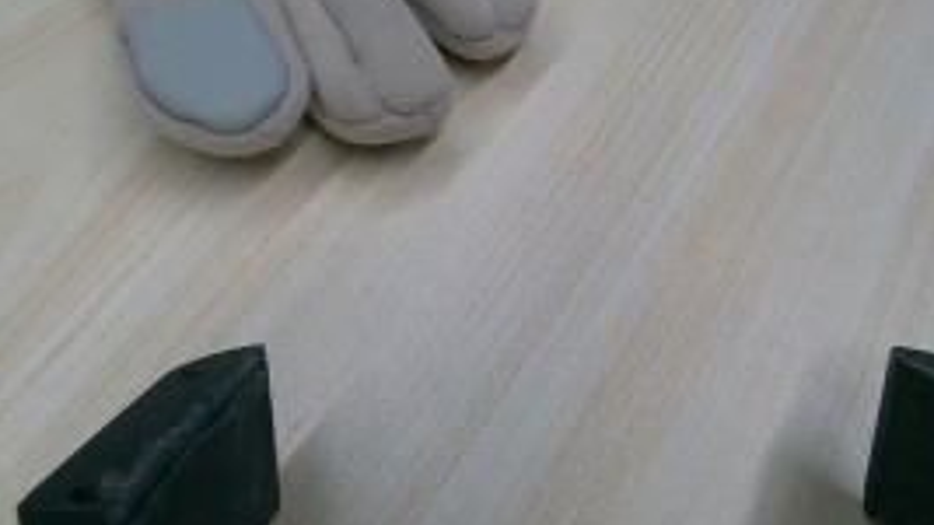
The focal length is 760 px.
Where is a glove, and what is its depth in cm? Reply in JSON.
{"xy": [281, 19], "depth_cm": 12.4}
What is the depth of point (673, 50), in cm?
14.4
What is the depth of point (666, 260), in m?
0.121
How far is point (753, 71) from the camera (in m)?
0.142
